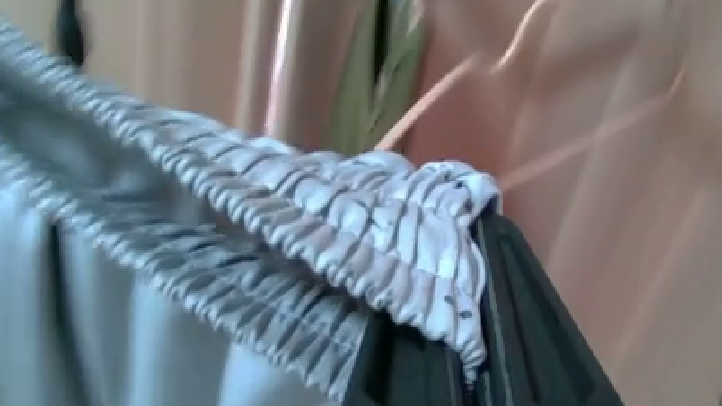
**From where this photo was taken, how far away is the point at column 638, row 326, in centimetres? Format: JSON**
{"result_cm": 57}

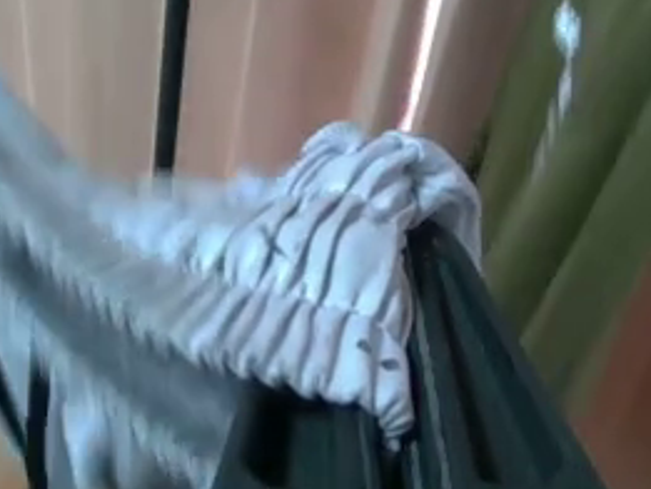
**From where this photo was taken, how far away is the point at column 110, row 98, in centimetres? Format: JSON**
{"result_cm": 110}

